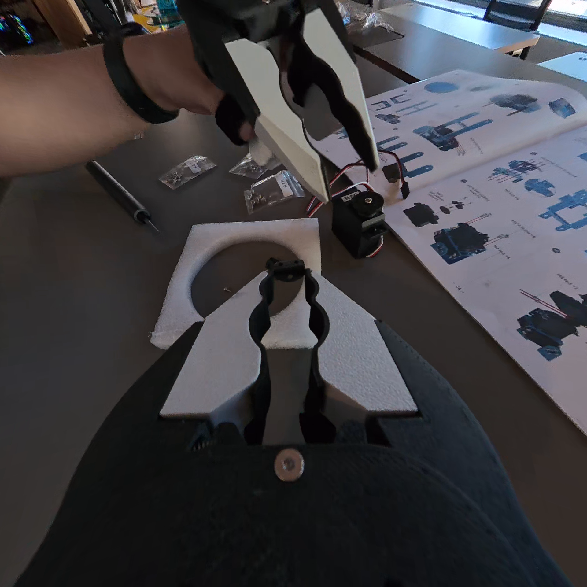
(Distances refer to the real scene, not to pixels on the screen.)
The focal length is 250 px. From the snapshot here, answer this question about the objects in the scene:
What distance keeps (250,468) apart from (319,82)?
0.22 metres

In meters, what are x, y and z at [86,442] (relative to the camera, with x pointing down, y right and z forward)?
(0.092, -0.127, 0.151)

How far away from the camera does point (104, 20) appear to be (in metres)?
2.09

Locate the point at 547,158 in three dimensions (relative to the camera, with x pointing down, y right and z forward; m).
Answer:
(-0.133, 0.250, 0.243)

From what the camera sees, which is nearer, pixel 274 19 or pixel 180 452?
pixel 180 452

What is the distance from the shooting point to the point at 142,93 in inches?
8.43

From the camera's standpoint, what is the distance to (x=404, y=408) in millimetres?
64

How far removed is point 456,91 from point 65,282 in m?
0.51

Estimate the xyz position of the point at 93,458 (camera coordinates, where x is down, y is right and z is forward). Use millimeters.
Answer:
(37, -45, 55)

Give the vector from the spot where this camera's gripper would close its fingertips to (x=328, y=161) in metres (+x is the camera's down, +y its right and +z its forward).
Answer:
(-0.139, 0.042, 0.131)

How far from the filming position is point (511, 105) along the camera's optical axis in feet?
0.92

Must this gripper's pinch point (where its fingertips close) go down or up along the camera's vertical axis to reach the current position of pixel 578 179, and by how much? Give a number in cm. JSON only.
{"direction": "up", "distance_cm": 9.1}

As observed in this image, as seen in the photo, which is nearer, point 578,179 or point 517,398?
point 517,398

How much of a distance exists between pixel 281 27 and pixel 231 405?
0.22 m

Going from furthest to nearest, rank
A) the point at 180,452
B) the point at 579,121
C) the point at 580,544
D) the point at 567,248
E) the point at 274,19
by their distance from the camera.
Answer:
the point at 579,121
the point at 567,248
the point at 274,19
the point at 580,544
the point at 180,452

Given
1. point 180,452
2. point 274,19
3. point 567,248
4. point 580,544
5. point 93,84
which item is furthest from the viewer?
point 93,84

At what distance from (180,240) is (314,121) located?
6.27 inches

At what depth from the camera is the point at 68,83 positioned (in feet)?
0.69

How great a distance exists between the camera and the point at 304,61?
16.4 centimetres

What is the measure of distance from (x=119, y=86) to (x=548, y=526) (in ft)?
1.30

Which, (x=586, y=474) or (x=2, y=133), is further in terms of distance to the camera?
(x=2, y=133)

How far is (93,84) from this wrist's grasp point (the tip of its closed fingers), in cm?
24.7

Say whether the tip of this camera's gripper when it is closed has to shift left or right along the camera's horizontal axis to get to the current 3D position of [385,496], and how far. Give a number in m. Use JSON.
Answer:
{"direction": "right", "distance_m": 0.019}

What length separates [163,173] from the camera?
304 millimetres

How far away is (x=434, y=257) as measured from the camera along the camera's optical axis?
19.7cm

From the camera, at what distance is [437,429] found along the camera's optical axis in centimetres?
6.0

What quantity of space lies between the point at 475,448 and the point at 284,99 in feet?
0.60
